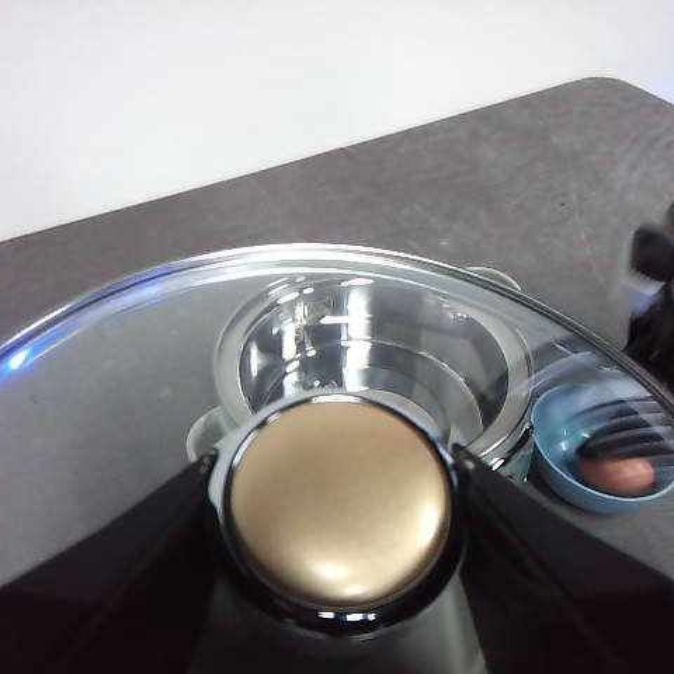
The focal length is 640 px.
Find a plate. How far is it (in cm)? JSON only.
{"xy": [563, 471], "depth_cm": 50.5}
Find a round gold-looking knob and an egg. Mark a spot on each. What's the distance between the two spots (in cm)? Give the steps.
Round gold-looking knob: at (339, 503), depth ≈ 9.9 cm
Egg: at (619, 473), depth ≈ 50.0 cm
Gap across the image ≈ 23.5 cm
Depth gap = 50.0 − 9.9 = 40.1 cm
Total distance = √(gap across the image² + depth gap²) = √(23.5² + 40.1²) = 46.5 cm
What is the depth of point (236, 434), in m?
0.110
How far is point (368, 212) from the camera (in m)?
0.844
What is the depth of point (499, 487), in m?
0.108
